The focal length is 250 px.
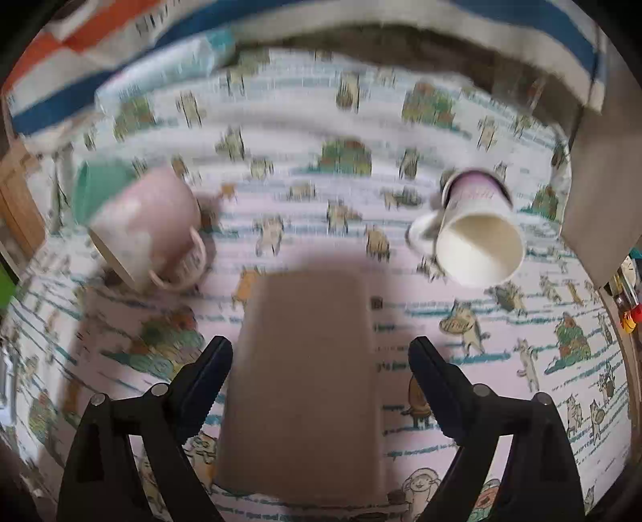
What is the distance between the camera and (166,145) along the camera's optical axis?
10.21 inches

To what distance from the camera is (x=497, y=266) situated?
0.185 m

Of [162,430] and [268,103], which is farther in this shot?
[268,103]

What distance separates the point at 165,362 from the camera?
14.7 centimetres

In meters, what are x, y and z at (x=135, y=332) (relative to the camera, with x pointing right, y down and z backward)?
(-0.156, 0.052, -0.160)

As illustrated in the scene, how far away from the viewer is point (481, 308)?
0.594 ft

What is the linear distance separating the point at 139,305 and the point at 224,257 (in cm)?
9.4

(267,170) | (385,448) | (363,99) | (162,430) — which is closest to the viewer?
(162,430)

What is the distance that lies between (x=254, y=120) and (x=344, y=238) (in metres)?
0.185

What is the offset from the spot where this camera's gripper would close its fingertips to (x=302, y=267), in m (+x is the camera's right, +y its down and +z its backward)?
(-0.017, -0.040, -0.081)

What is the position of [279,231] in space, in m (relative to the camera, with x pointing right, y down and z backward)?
(-0.041, -0.039, -0.239)

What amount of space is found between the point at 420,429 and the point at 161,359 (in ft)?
0.612

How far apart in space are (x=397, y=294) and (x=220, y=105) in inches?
11.32

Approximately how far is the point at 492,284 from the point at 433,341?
83mm

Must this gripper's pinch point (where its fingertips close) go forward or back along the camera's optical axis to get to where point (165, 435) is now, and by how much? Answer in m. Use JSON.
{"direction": "back", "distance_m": 0.082}

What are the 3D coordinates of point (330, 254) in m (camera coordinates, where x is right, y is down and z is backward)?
(0.009, -0.015, -0.220)

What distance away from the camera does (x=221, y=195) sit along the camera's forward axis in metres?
0.276

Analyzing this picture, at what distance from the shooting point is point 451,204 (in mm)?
193

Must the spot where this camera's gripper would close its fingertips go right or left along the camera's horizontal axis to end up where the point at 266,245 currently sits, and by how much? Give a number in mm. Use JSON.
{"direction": "left", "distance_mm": 52}

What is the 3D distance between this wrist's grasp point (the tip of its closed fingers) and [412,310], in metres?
0.088

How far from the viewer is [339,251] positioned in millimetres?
223

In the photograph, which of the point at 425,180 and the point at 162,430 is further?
the point at 425,180

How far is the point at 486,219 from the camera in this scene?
183 mm

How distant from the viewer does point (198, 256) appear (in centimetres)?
21.6

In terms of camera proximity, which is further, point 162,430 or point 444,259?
point 444,259

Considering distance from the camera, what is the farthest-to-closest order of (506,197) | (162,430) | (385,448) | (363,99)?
(363,99) → (506,197) → (385,448) → (162,430)

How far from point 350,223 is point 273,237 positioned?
3.17 inches
